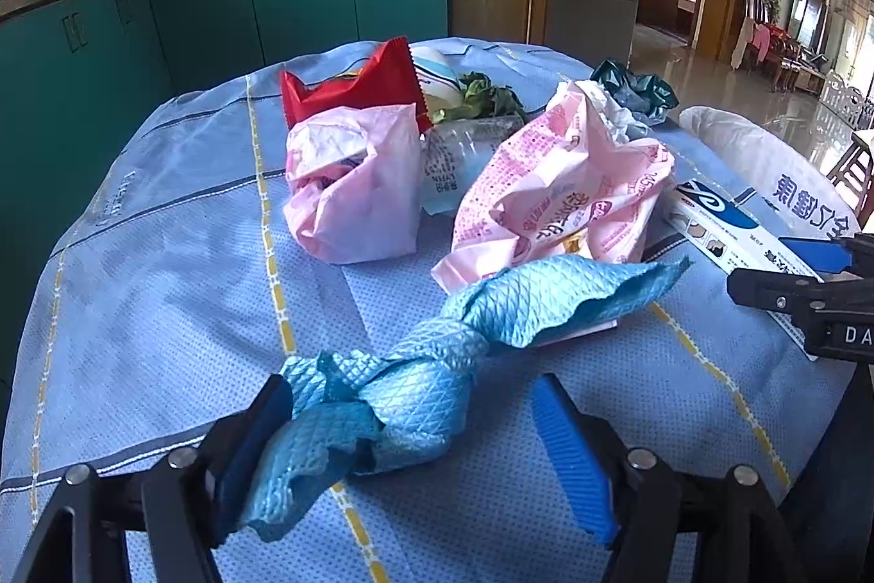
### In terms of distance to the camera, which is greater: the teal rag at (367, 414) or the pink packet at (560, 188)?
pink packet

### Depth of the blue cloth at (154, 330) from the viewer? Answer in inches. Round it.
6

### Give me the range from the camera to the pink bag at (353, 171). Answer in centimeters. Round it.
15

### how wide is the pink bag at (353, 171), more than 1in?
yes

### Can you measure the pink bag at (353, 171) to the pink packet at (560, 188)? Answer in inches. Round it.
3

